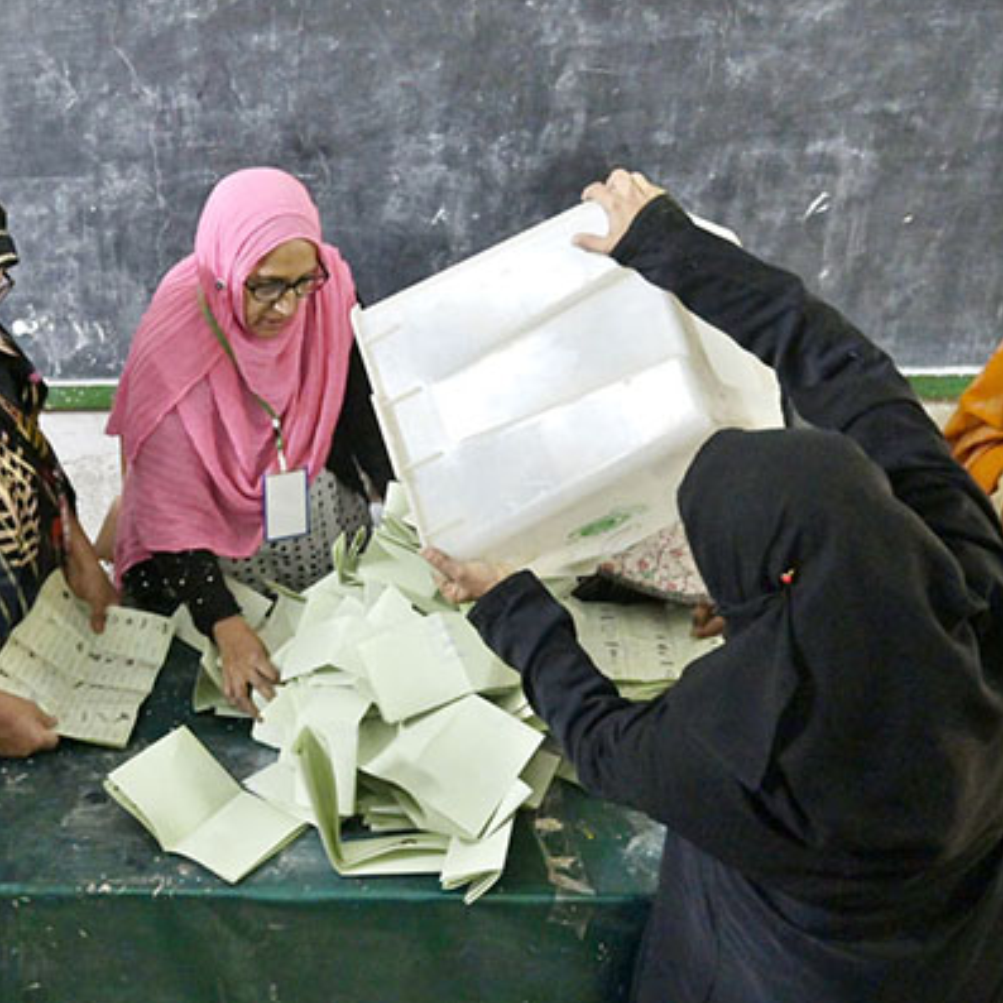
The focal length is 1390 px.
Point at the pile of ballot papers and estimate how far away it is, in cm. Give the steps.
Pixel: (382, 723)
Endpoints: (125, 804), (711, 642)
Span in the image = sqrt((711 - 125)^2 + (804 - 642)^2) = 608 px
True span ≈ 84.6 cm
Depth = focal length * true span / span in the image = 1390 * 84.6 / 608 = 193.4 cm
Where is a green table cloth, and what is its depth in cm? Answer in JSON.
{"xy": [269, 933], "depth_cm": 182.7}
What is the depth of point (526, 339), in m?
1.86
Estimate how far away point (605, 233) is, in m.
1.86
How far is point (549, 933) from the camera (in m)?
1.82
